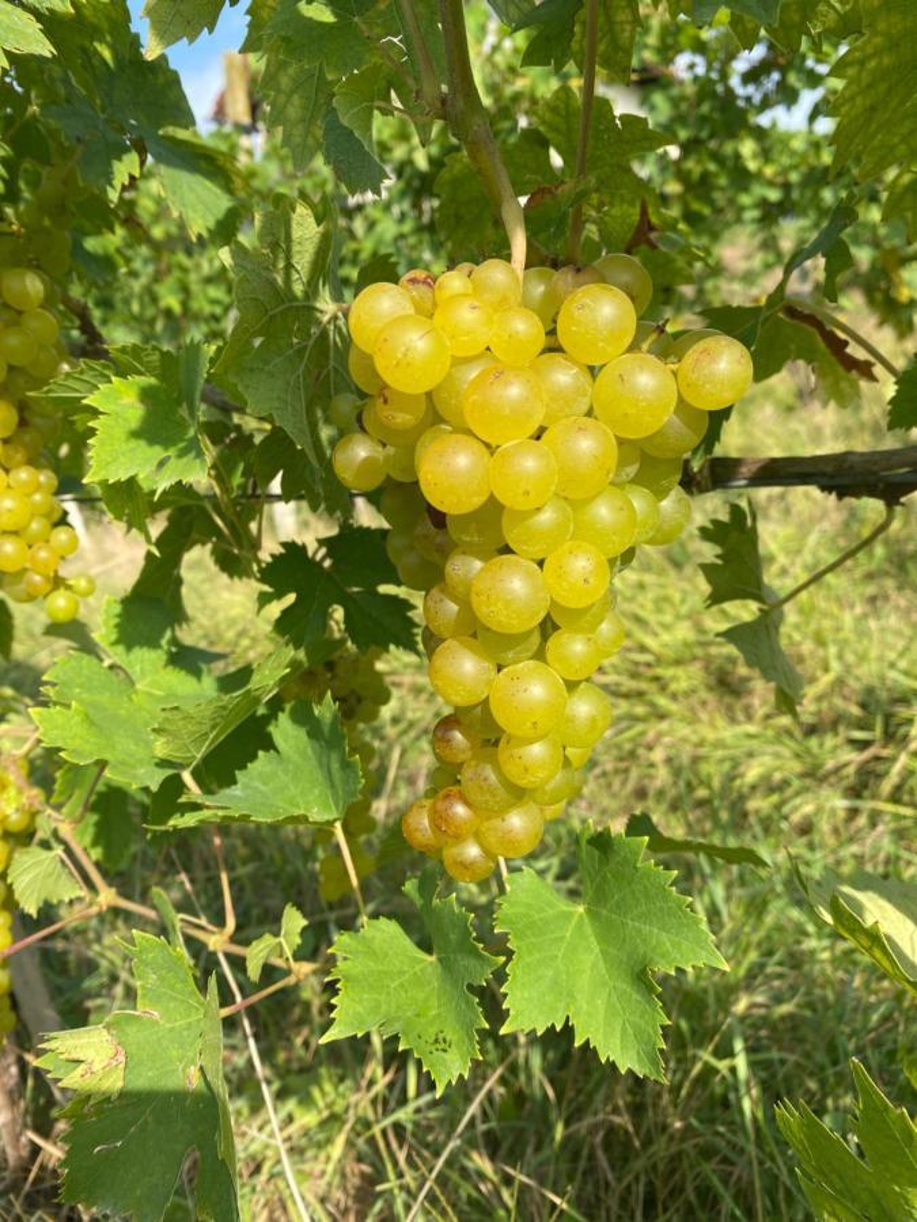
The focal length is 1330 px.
<question>How far does the grape bunch seen at (520, 509) extend at its longest?
a. 150 mm
b. 103 mm</question>
<answer>a. 150 mm</answer>
<question>How far should the jaws open to grab the grape leaf seen at (599, 952)?
a. 30 mm
b. 59 mm
c. 42 mm</question>
<answer>b. 59 mm</answer>
<question>The green grape seen at (635, 395): how wide? Roughly is fine.</question>
<answer>20 mm</answer>
<question>Give your best guess for how wide the grape bunch seen at (520, 509) is.
a. 162 mm
b. 301 mm
c. 47 mm
d. 87 mm</question>
<answer>d. 87 mm</answer>
<question>The green grape seen at (635, 395) and the grape bunch seen at (520, 509): distance?
a. 61 mm
b. 24 mm
c. 38 mm</question>
<answer>c. 38 mm</answer>
